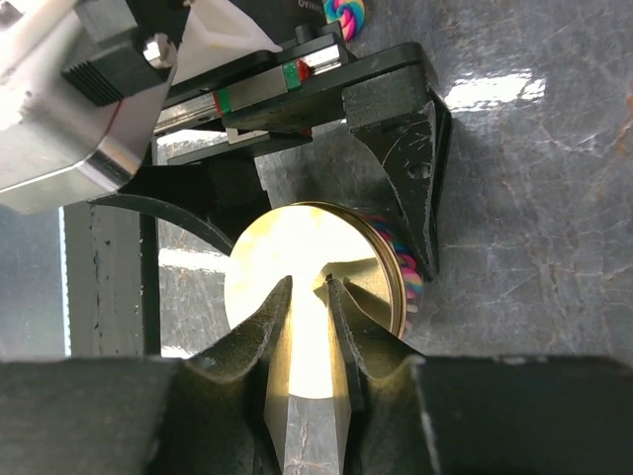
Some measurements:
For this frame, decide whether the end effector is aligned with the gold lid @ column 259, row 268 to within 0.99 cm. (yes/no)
No.
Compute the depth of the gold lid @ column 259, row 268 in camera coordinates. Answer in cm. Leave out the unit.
16.9
